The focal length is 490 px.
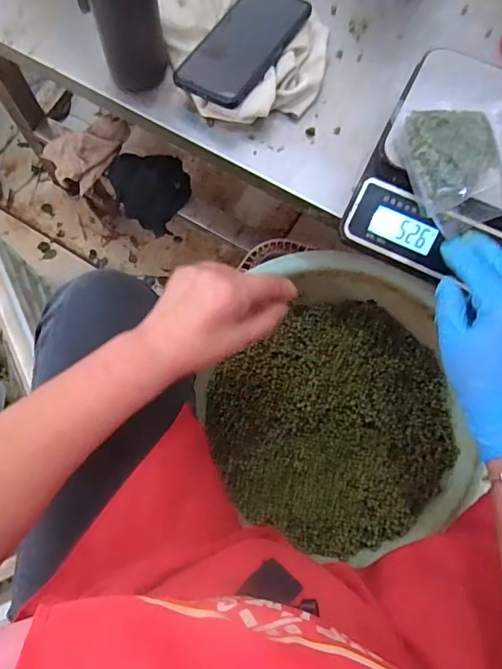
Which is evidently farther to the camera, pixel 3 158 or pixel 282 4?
pixel 3 158

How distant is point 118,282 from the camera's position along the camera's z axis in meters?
0.451

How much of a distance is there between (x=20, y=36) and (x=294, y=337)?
0.479 meters

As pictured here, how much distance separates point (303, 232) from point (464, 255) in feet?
1.952

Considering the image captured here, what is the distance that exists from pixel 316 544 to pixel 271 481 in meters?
0.088

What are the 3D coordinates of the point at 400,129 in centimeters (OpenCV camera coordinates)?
(13.7, -18.8, 45.9)

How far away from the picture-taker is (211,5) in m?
0.541

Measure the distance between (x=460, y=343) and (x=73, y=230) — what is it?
817 millimetres

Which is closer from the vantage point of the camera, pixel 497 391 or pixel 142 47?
pixel 497 391

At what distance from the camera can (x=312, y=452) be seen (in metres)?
0.612

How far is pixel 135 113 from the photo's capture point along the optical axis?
53.3cm

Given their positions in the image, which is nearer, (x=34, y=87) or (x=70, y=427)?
(x=70, y=427)

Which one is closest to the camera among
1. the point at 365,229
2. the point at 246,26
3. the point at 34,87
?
the point at 365,229

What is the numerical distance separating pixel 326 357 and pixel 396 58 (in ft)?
1.131

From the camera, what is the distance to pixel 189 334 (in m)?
0.369

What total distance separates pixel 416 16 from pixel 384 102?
0.120 metres

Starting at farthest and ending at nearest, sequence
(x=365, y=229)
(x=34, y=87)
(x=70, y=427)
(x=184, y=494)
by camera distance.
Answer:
(x=34, y=87), (x=365, y=229), (x=184, y=494), (x=70, y=427)

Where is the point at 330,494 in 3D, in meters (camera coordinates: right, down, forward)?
(0.096, 0.194, 0.600)

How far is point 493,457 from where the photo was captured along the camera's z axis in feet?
1.118

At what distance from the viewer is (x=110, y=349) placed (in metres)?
0.369

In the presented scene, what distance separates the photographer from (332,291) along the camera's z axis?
0.660 metres

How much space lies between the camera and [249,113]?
500mm

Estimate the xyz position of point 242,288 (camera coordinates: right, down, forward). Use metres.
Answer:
(-0.007, -0.035, 0.372)
